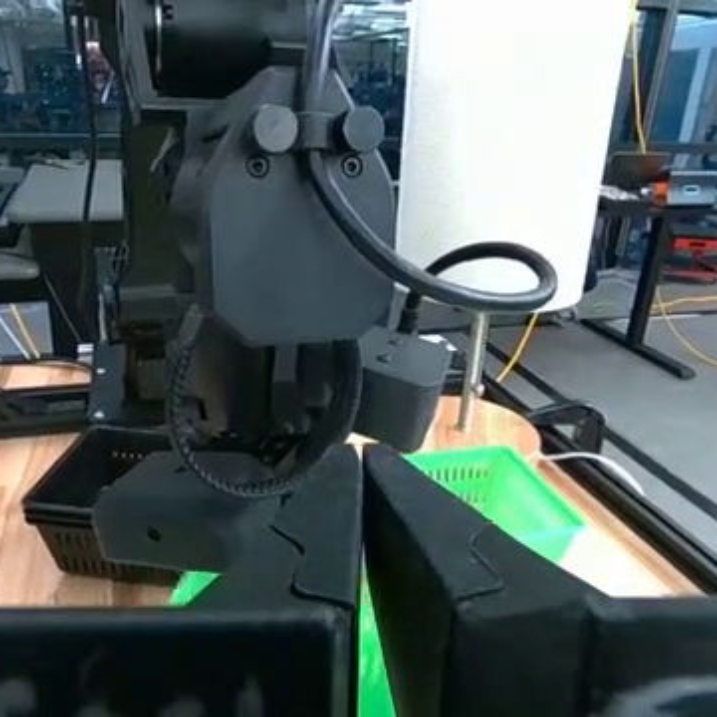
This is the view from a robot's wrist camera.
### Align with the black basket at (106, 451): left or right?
Left

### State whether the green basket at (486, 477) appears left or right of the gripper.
Right

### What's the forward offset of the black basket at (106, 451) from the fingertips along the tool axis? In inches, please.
14.1 in

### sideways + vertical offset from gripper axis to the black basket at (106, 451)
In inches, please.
6.8 in left, then 7.6 in down

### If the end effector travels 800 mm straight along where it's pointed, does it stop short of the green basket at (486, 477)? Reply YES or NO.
NO

